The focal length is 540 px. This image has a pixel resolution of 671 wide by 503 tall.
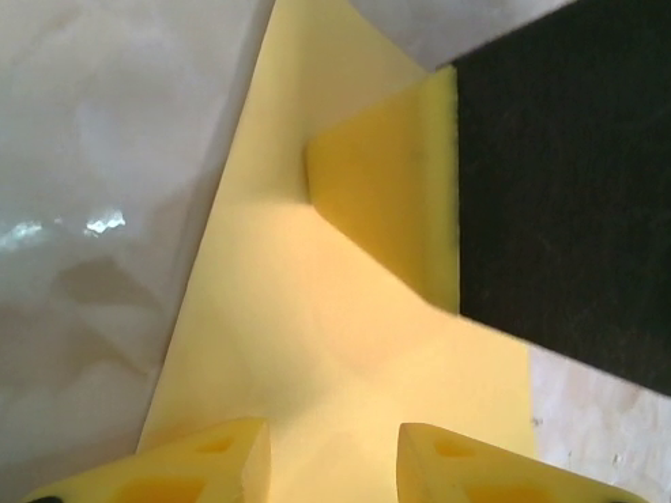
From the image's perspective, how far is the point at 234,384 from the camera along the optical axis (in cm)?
9.6

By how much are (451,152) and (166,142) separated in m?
0.04

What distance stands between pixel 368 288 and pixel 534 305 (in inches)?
2.14

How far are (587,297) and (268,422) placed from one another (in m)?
0.06

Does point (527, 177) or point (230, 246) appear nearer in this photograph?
point (527, 177)

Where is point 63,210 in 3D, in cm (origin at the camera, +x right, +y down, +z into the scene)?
(-3.9, -0.6, 7.5)

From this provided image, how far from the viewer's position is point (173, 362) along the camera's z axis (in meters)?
0.09

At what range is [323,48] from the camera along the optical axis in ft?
0.35

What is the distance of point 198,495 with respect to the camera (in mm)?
67

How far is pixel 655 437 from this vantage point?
254mm

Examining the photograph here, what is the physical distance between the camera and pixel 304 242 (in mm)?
105

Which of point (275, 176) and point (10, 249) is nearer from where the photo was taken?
point (10, 249)

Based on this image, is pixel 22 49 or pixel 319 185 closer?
pixel 22 49

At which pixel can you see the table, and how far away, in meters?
(38, 125), 0.073 meters

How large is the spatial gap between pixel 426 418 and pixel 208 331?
0.07 metres

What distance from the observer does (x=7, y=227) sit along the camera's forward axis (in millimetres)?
71

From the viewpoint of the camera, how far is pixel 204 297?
0.299ft

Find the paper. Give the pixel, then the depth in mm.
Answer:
(296,288), 105 mm

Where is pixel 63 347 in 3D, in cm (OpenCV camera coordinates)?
(-3.9, 1.4, 7.6)
